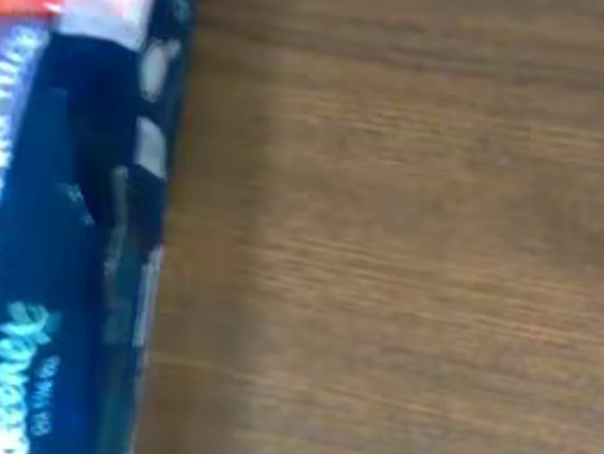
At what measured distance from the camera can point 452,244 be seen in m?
0.232

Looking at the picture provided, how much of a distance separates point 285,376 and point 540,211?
91 mm

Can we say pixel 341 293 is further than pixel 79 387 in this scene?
Yes

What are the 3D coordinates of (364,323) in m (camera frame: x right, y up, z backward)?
(0.018, -0.029, -0.229)

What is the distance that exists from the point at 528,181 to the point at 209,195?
0.098m

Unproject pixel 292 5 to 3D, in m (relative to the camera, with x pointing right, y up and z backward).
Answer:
(-0.004, 0.072, -0.252)

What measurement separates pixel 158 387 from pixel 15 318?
63mm

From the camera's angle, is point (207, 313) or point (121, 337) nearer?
point (121, 337)

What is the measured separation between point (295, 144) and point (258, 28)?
42 mm

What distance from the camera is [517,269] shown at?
22.9 centimetres

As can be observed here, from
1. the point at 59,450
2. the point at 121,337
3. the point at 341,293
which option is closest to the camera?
the point at 59,450

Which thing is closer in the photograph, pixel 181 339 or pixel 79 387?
pixel 79 387

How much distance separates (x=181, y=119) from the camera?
9.76 inches

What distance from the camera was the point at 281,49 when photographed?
25.0 centimetres

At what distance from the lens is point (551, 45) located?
0.242 meters

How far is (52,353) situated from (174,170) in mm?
83

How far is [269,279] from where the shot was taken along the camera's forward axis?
0.234 meters

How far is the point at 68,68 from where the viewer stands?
0.192 metres

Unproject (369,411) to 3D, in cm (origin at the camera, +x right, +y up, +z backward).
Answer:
(2.0, -5.5, -22.3)

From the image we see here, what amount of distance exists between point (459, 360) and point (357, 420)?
0.115 feet

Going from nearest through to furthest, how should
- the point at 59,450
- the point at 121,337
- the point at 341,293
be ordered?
the point at 59,450 < the point at 121,337 < the point at 341,293

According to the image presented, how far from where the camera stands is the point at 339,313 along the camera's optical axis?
0.230 m

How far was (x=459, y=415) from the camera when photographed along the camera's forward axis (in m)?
0.221
